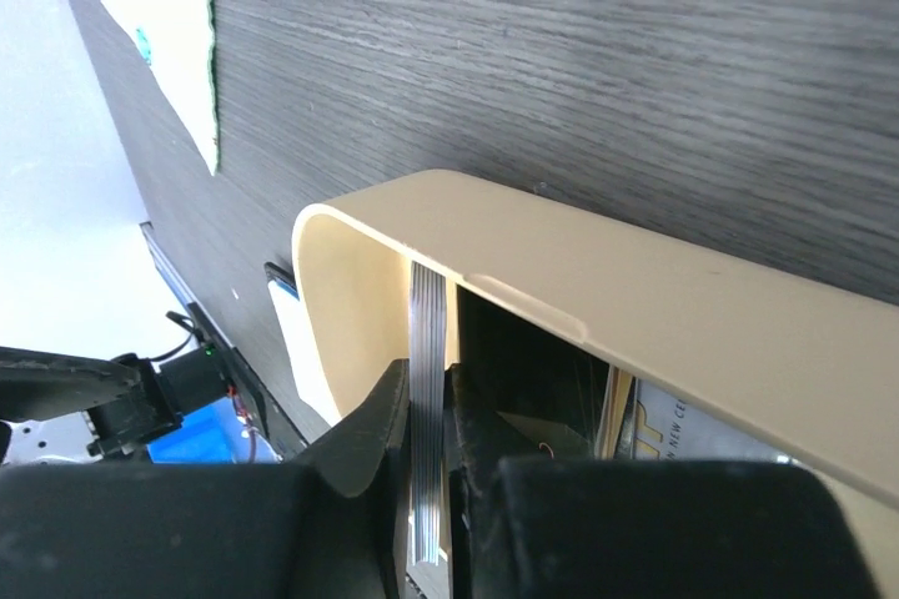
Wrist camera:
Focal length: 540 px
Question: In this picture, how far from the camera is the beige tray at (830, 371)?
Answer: 6.7 centimetres.

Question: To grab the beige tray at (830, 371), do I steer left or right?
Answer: Right.

